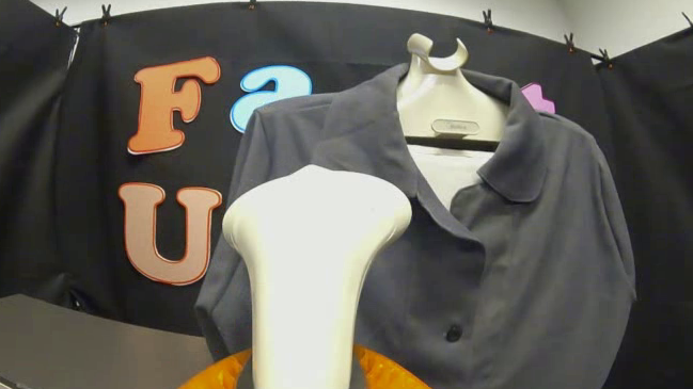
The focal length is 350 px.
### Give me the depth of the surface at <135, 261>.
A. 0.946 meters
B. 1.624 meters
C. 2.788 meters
A. 0.946 meters

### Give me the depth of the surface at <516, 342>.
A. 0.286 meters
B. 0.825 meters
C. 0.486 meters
A. 0.286 meters

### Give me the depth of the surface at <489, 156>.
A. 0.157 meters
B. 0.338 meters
B. 0.338 meters

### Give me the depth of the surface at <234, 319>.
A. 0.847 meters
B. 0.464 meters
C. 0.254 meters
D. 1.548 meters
C. 0.254 meters

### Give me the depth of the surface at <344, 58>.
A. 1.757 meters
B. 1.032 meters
B. 1.032 meters

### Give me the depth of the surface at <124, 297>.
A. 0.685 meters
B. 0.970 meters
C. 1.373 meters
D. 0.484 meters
B. 0.970 meters

